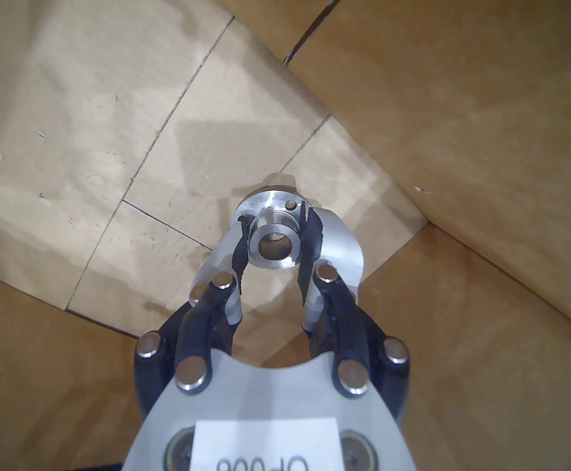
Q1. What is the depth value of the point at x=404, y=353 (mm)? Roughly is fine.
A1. 66

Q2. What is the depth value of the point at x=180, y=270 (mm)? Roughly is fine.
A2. 149

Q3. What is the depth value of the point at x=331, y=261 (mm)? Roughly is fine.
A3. 97

